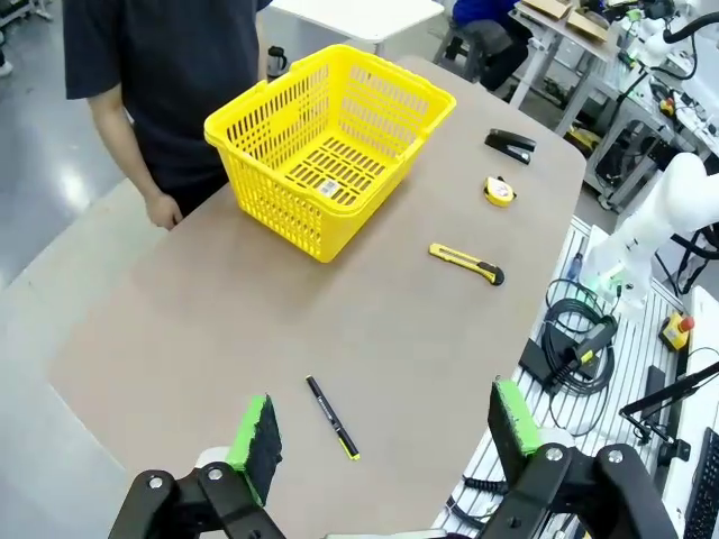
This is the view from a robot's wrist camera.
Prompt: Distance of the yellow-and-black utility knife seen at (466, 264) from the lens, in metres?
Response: 0.698

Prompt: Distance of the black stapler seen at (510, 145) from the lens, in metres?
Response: 0.882

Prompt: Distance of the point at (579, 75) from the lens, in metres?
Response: 3.028

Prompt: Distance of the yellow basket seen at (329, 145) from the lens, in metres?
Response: 0.793

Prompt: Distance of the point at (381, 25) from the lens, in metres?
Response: 1.158

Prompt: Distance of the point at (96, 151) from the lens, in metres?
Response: 1.824

